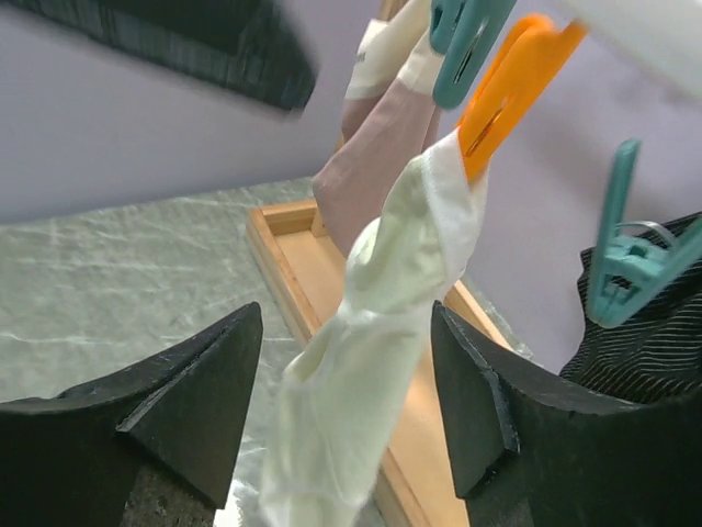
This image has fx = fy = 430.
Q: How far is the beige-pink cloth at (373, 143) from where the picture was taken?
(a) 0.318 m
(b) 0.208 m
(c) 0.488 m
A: (a)
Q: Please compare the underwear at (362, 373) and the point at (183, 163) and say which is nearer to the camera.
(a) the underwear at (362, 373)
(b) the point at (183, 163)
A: (a)
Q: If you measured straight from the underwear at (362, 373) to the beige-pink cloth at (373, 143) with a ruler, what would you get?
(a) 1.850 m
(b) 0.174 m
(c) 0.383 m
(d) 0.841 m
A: (b)
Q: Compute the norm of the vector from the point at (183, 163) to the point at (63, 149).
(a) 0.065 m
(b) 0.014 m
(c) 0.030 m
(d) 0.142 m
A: (d)
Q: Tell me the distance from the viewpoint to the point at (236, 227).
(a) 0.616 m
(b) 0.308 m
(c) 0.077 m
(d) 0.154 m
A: (a)
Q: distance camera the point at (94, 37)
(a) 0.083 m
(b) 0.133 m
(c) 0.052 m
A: (a)
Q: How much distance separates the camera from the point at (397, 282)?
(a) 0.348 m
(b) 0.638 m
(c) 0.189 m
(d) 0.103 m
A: (c)
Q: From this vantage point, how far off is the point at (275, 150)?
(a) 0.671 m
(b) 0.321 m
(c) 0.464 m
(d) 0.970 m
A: (a)
